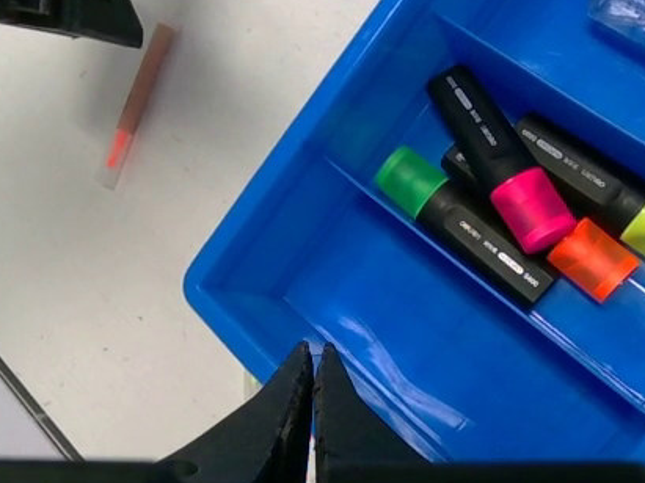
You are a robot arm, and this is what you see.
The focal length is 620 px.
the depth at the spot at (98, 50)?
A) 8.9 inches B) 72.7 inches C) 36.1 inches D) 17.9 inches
D) 17.9 inches

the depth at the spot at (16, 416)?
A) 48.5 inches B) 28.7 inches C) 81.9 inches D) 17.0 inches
D) 17.0 inches

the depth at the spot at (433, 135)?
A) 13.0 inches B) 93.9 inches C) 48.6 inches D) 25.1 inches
A) 13.0 inches

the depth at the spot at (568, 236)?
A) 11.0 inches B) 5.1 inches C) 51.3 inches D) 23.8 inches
A) 11.0 inches

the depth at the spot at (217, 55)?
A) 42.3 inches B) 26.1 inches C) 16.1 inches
C) 16.1 inches

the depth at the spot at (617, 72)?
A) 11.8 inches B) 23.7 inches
A) 11.8 inches

